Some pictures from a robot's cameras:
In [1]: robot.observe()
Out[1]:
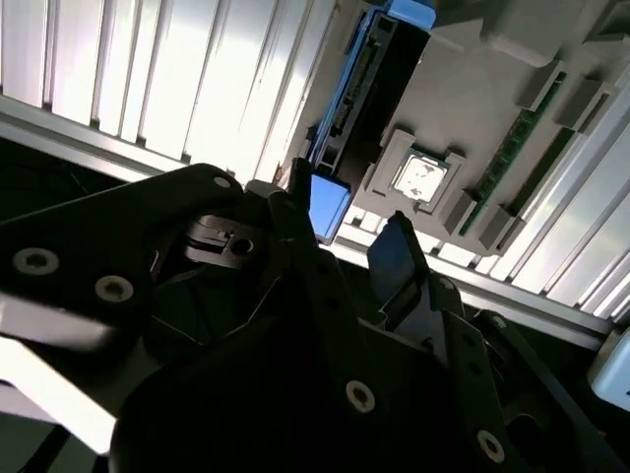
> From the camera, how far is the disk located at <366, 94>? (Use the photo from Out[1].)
approx. 0.158 metres
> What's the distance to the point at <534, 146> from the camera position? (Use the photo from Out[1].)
approx. 0.308 metres
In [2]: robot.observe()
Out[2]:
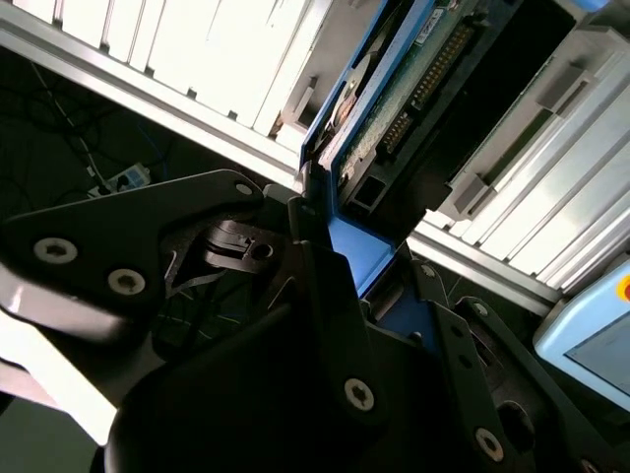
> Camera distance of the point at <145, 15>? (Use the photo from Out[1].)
approx. 0.286 metres
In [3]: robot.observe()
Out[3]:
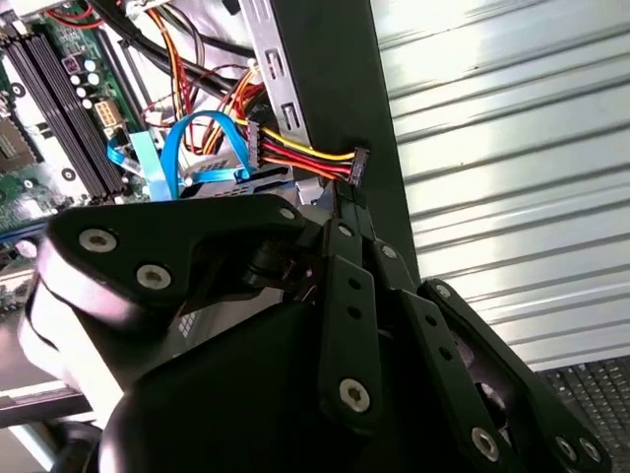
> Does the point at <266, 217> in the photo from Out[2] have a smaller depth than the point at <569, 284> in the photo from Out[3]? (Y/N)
Y
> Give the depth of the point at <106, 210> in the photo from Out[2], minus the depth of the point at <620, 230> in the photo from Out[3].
-0.307 metres
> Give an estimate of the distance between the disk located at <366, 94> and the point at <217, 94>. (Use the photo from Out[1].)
approx. 0.189 metres
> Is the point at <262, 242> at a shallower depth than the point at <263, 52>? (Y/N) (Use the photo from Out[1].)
Y
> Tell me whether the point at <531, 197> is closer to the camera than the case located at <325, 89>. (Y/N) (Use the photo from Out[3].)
N
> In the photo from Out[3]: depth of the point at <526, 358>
approx. 0.469 metres
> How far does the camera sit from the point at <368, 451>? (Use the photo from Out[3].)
approx. 0.065 metres
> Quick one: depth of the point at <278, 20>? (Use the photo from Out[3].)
approx. 0.149 metres
